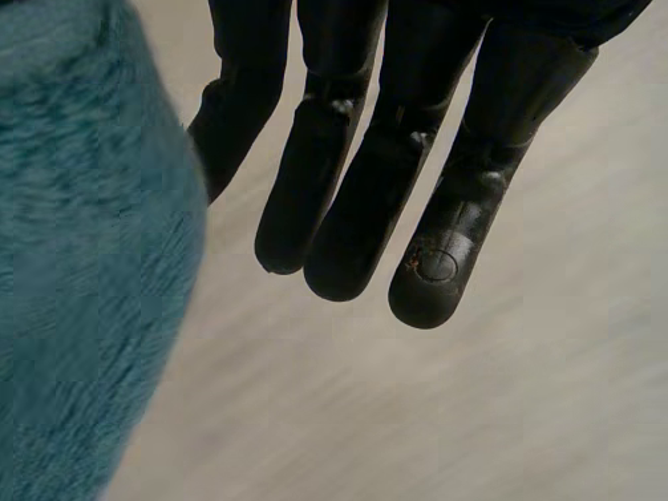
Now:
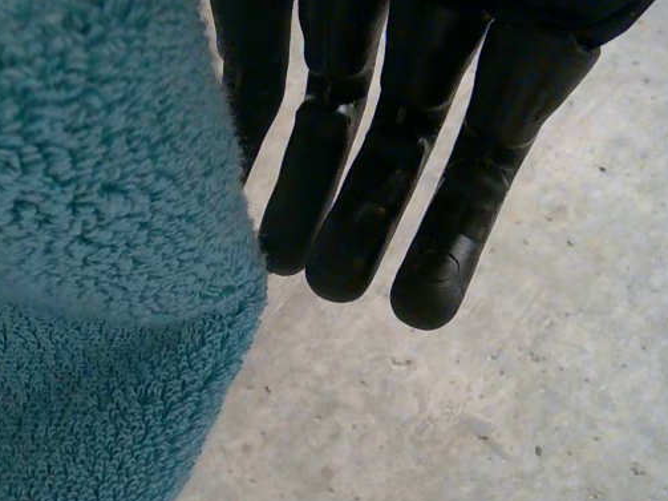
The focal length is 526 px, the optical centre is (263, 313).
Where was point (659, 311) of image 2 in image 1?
[589, 321]
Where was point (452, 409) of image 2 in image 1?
[361, 390]
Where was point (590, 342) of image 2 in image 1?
[517, 341]
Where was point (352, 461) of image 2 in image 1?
[239, 432]
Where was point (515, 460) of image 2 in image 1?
[419, 456]
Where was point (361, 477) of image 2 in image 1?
[246, 451]
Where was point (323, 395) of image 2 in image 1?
[219, 350]
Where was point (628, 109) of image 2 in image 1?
[593, 110]
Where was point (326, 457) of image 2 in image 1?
[209, 422]
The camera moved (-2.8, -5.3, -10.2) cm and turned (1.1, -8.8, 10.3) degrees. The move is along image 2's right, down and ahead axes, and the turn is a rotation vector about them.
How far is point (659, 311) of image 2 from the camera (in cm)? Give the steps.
Match in image 1: (589, 321)
Lens distortion: small
Without the rotation = (589, 321) rotated by (-1.1, 8.8, -10.3) degrees = (709, 259)
Parallax in y = 259 - 311 = -52 px
Pixels from centre = 259 - 313 = -54 px
Depth = (focal length * move down - pixels from centre * move ahead) / parallax = (526 * (-5.3) - (-54) * (-10.2)) / (-52) = (-2787.8 - 550.8) / (-52) = -3338.6 / (-52) = 64.2 cm
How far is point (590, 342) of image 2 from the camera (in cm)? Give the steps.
Match in image 1: (517, 341)
Lens distortion: small
Without the rotation = (517, 341) rotated by (-1.1, 8.8, -10.3) degrees = (627, 296)
Parallax in y = 296 - 342 = -46 px
Pixels from centre = 296 - 313 = -17 px
Depth = (focal length * move down - pixels from centre * move ahead) / parallax = (526 * (-5.3) - (-17) * (-10.2)) / (-46) = (-2787.8 - 173.4) / (-46) = -2961.2 / (-46) = 64.4 cm
